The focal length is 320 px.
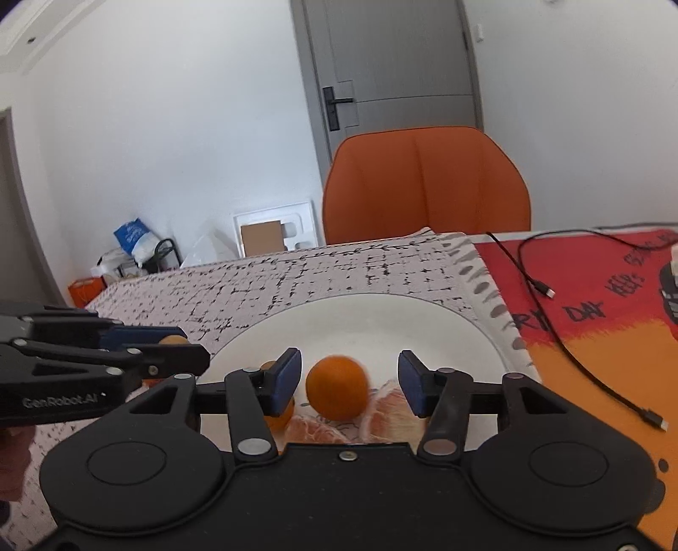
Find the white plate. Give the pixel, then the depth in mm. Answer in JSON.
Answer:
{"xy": [382, 322], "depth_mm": 254}

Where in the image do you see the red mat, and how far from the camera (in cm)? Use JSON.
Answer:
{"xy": [593, 276], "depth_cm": 30.1}

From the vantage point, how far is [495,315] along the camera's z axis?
25.5 centimetres

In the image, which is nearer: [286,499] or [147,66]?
[286,499]

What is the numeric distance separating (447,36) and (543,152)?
2.837 feet

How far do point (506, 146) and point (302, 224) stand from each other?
112.5cm

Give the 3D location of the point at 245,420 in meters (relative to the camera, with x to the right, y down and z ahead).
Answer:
(-0.024, 0.033, 0.066)

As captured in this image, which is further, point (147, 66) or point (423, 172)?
point (147, 66)

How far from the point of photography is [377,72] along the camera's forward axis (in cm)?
133.0

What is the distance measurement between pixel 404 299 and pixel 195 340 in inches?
8.70

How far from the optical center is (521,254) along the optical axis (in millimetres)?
373

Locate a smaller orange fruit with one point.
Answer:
[281,418]

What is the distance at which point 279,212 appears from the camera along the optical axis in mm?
1688

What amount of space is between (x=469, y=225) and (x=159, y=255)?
174.3 cm

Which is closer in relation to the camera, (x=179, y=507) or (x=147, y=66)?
(x=179, y=507)

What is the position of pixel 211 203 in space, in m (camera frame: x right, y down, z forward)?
(-0.799, -0.446, 1.698)

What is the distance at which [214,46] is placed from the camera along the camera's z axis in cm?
126.2

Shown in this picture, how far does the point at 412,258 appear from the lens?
0.39m

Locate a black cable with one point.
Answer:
[578, 363]

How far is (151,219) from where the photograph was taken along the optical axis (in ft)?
5.74

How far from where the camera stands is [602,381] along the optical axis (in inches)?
6.99
